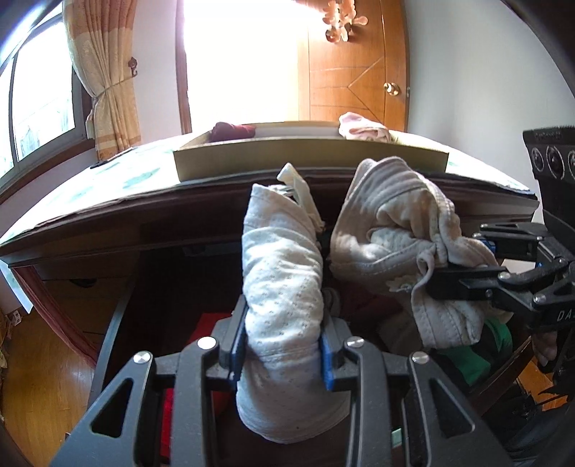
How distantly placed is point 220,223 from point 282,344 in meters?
0.122

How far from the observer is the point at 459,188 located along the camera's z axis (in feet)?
0.603

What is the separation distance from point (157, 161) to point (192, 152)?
0.155 meters

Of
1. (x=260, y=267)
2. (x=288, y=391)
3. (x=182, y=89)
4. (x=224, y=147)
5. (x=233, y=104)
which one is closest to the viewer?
(x=288, y=391)

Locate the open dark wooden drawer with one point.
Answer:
(107, 337)

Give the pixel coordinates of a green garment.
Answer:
[478, 355]

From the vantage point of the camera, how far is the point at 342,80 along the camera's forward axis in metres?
0.906

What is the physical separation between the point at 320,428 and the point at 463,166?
17.64 inches

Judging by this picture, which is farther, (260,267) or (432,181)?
(432,181)

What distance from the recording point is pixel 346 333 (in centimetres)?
8.1

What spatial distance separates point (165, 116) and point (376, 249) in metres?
1.242

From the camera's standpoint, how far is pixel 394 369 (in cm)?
6.0

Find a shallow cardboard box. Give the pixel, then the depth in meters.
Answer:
[309, 158], 0.179 meters

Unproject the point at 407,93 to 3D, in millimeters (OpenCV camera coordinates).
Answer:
(561, -678, 686)

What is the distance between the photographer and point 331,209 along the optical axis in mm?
183

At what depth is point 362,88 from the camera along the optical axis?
0.843 m

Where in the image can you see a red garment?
[205,323]

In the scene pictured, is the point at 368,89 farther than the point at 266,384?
Yes

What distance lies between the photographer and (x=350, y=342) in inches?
2.86

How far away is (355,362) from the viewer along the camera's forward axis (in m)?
0.067

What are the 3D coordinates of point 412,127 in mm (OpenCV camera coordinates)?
(605, -548, 781)
